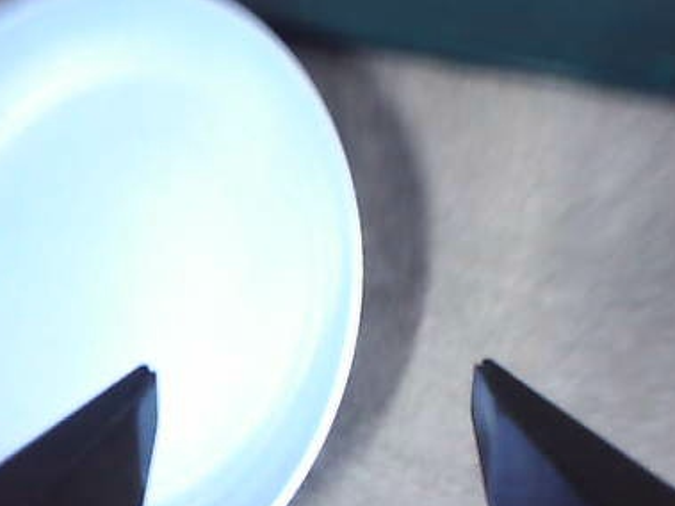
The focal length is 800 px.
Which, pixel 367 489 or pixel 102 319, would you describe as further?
pixel 102 319

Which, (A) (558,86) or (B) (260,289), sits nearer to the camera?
(A) (558,86)

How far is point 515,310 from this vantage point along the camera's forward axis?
0.23 meters

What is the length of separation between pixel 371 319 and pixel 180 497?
0.263 ft

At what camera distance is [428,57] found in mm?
245

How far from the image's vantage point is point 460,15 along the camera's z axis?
0.24 metres

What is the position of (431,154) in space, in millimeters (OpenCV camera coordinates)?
(29, -30, 243)

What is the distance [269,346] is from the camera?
0.824 ft

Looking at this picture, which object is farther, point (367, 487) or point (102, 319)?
point (102, 319)

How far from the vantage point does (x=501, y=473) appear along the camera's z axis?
0.353 feet

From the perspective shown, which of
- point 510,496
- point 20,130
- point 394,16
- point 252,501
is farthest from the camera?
point 20,130

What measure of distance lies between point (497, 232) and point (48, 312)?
0.519 ft

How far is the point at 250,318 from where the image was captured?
255 mm

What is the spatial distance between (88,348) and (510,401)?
0.20 meters

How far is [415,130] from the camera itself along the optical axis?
0.25 metres

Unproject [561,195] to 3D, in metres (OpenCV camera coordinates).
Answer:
(0.063, -0.016, 0.228)

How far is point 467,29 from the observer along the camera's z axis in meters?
0.24

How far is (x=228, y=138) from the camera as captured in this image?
268 mm

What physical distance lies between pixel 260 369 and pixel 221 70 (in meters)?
0.10

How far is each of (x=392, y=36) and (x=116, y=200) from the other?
0.11 metres

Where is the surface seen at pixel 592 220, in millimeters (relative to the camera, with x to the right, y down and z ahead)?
(70, -9, 224)

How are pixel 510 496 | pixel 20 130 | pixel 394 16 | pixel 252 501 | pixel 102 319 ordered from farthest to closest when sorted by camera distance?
1. pixel 20 130
2. pixel 102 319
3. pixel 394 16
4. pixel 252 501
5. pixel 510 496

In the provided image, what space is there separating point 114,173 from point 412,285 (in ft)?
0.38
